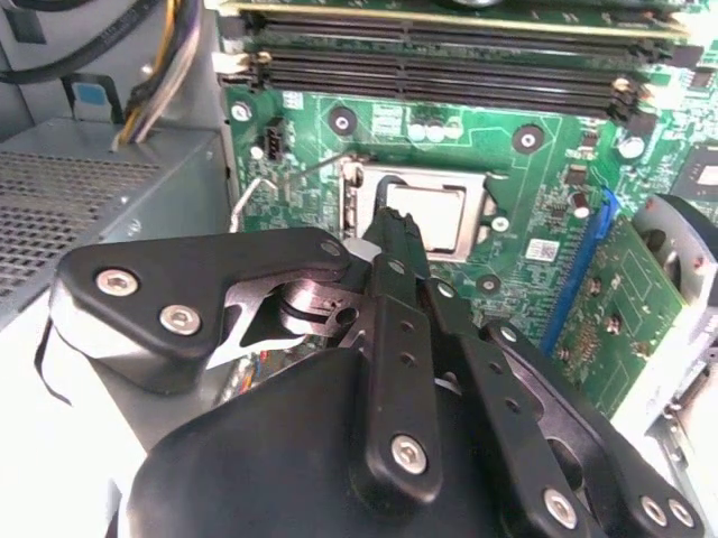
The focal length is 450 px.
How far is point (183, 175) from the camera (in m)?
0.180
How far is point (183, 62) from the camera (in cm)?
17.6
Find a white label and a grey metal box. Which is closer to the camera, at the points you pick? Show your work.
White label: at (542, 251), depth ≈ 20.7 cm
Grey metal box: at (71, 193), depth ≈ 15.8 cm
Depths: 15.8 < 20.7
Closer: grey metal box
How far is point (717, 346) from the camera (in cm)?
21.3
